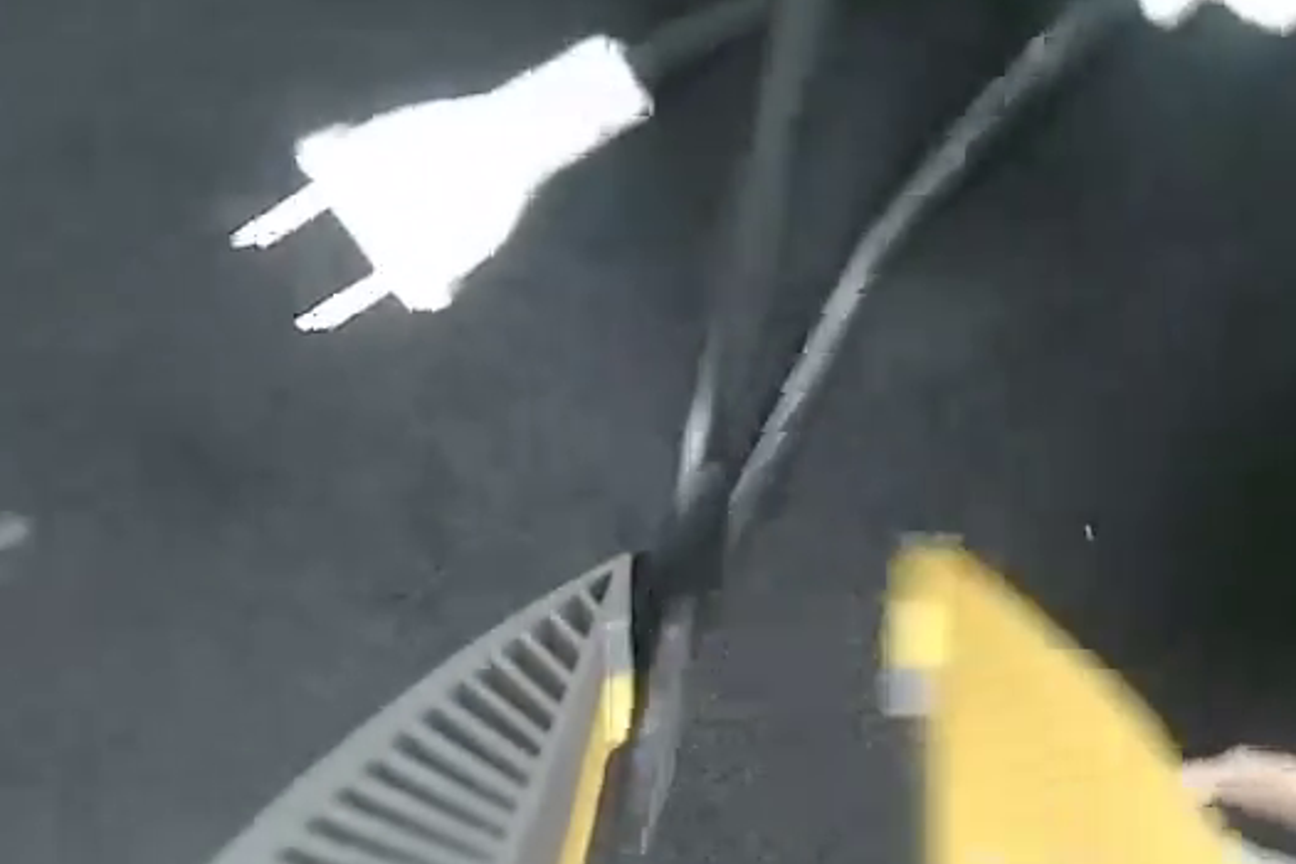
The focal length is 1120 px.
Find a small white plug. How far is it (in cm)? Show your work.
Position in the image: (428, 183)
Edge pixels: (419, 105), (475, 268)
Size in the image = √((475 − 419)² + (268 − 105)²) = 172 px
Actual size ≈ 2.2 cm
Distance from the camera = focal length × actual size ÷ size in the image = 1120 × 2.2 ÷ 172 = 14.3 cm
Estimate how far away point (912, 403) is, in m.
0.159
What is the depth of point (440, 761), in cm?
9.4
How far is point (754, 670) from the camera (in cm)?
17.9
